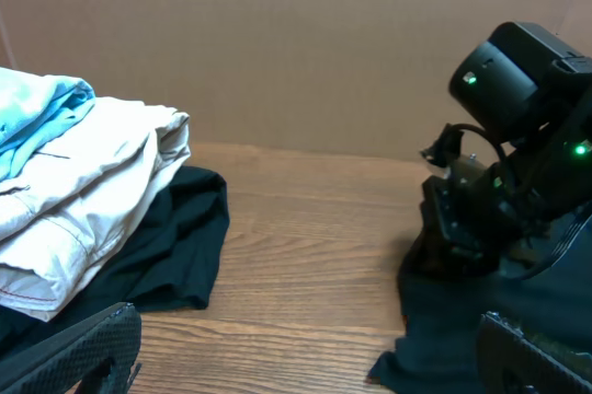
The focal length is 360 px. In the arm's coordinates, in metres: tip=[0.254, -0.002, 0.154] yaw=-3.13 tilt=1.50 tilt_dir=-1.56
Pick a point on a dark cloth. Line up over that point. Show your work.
Dark cloth: at (160, 273)
Where the gripper would land: below the image
Gap right in the image ~ -0.113 m
Gap up in the image ~ 0.164 m
Image right, in the arm's axes = (cos(yaw), sin(yaw)) = (cos(-3.13), sin(-3.13)) = (-1.000, -0.012)
Image up, in the arm's axes = (-sin(yaw), cos(yaw)) = (0.012, -1.000)
Move = gap right * image right + gap up * image up = -0.113 * (-1.000, -0.012) + 0.164 * (0.012, -1.000) = (0.115, -0.163) m
New position = tip + move = (0.254, -0.002) + (0.115, -0.163) = (0.369, -0.165) m
Distance to move = sqrt(0.115**2 + (-0.163)**2) = 0.199 m
Lined up to begin with (within 0.02 m)? 0.199 >= 0.02, so no
